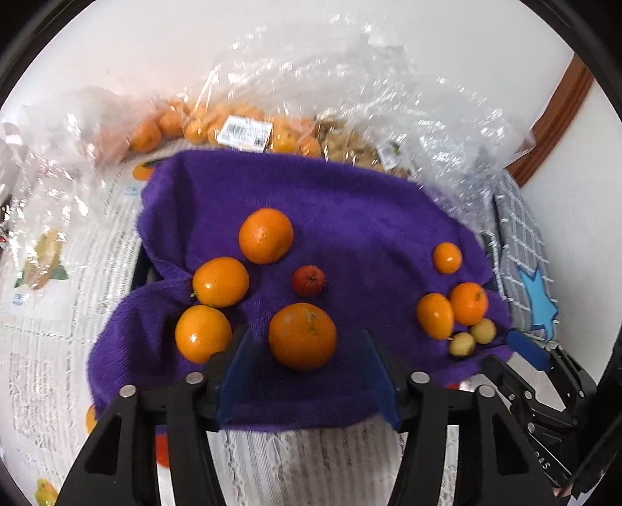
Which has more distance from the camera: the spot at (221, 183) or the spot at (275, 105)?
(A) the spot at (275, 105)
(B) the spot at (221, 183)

(A)

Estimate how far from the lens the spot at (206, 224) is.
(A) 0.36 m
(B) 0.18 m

(B)

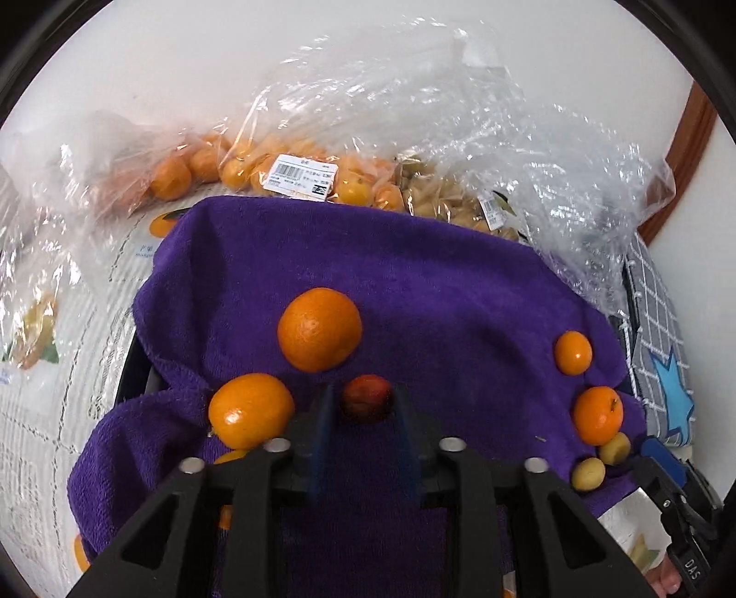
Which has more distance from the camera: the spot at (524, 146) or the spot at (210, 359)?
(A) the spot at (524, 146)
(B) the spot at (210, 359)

(A)

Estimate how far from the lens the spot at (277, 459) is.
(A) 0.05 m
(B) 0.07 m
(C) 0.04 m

(B)

